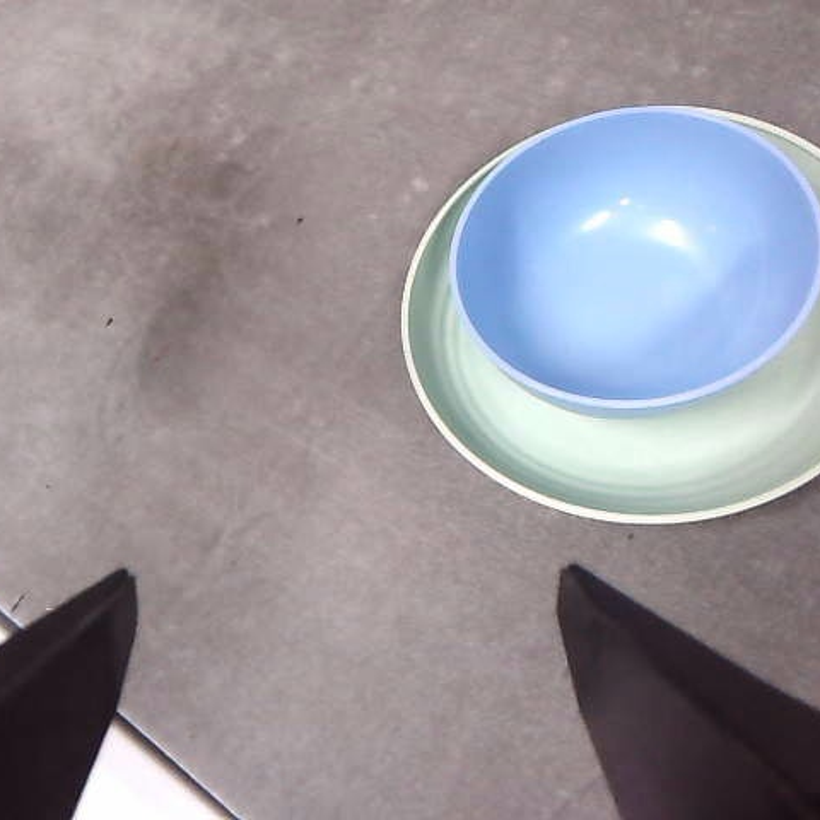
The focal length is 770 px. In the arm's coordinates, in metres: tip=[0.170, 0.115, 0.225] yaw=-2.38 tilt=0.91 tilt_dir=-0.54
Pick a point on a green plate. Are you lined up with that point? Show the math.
Green plate: pixel (714, 456)
Spot straight below the gripper: (520, 729)
Offset right in the image ≈ 0.087 m
Offset up in the image ≈ 0.098 m
Image right, in the arm's axes = (cos(yaw), sin(yaw)) = (cos(-2.38), sin(-2.38)) = (-0.724, -0.690)
Image up, in the arm's axes = (-sin(yaw), cos(yaw)) = (0.690, -0.724)
Move = offset right · image right + offset up · image up = 0.087 · (-0.724, -0.690) + 0.098 · (0.690, -0.724) = (0.005, -0.131) m
Target = tip + move = (0.170, 0.115) + (0.005, -0.131) = (0.175, -0.016) m
Length of the move = √(0.005² + (-0.131)²) = 0.131 m
Lined up (within 0.02 m)? 0.131 ≥ 0.02, so no
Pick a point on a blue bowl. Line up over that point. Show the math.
Blue bowl: pixel (638, 255)
Spot straight below the gripper: (520, 729)
Offset right in the image ≈ 0.075 m
Offset up in the image ≈ 0.201 m
Image right, in the arm's axes = (cos(yaw), sin(yaw)) = (cos(-2.38), sin(-2.38)) = (-0.724, -0.690)
Image up, in the arm's axes = (-sin(yaw), cos(yaw)) = (0.690, -0.724)
Move = offset right · image right + offset up · image up = 0.075 · (-0.724, -0.690) + 0.201 · (0.690, -0.724) = (0.084, -0.197) m
Target = tip + move = (0.170, 0.115) + (0.084, -0.197) = (0.254, -0.082) m
Length of the move = √(0.084² + (-0.197)²) = 0.214 m
Lined up before moving (within 0.02 m)? 0.214 ≥ 0.02, so no
